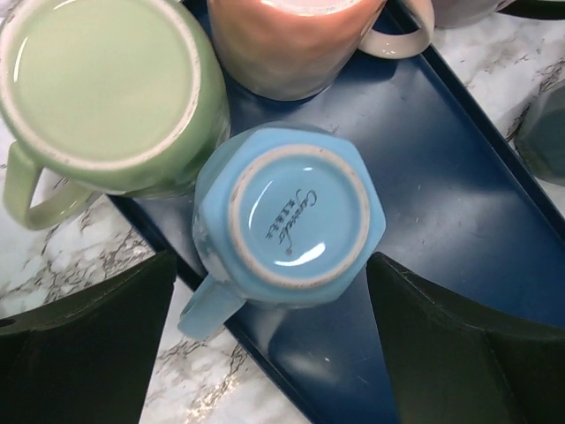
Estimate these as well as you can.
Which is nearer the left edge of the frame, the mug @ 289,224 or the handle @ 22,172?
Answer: the handle
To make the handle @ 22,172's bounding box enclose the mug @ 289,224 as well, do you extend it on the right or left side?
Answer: right
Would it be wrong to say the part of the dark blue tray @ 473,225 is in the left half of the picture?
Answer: yes
